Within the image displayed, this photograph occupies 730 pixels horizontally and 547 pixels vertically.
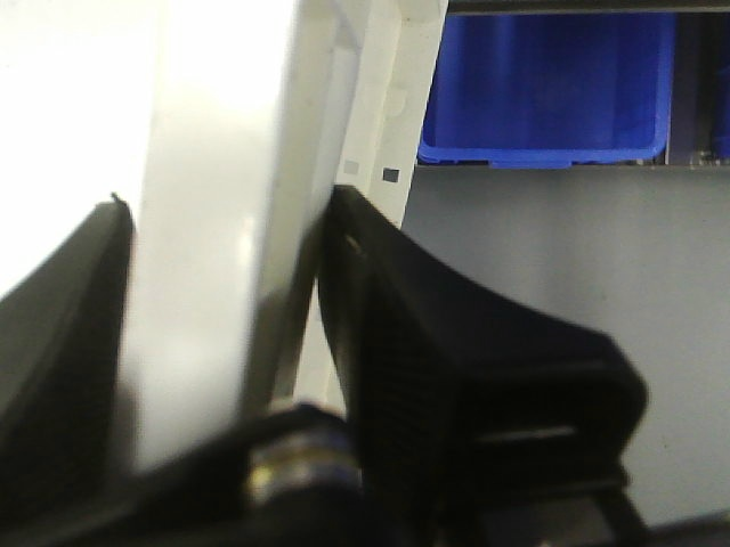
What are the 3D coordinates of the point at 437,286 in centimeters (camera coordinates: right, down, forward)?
(1.1, 0.5, 8.4)

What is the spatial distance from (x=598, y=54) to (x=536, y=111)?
0.15 m

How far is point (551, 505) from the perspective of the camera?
0.06 meters

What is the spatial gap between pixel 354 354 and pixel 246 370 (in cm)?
2.1

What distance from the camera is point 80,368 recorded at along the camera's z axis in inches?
3.09

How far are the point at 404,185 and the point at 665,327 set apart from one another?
0.86 metres

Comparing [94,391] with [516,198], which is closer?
[94,391]

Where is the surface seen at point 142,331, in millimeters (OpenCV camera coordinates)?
(-33, 11, 84)

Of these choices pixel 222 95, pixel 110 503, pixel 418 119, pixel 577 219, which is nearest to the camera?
pixel 110 503

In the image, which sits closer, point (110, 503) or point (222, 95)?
point (110, 503)

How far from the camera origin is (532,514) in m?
0.06

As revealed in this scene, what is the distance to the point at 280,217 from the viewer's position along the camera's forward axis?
92 mm

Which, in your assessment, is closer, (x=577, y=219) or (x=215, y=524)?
(x=215, y=524)

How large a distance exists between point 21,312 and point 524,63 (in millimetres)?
1173

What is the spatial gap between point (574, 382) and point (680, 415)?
116.0 cm

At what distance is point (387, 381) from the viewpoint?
0.08 metres

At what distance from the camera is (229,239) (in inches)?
3.38

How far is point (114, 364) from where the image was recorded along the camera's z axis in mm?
93

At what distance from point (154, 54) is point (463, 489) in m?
0.30

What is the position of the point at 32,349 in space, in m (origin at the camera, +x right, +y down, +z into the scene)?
(-0.041, 0.012, 0.071)

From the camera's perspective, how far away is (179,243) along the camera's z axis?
8.5 cm

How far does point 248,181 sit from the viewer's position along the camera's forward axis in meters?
0.09

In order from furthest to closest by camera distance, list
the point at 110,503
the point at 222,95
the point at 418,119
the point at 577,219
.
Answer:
the point at 577,219 → the point at 418,119 → the point at 222,95 → the point at 110,503
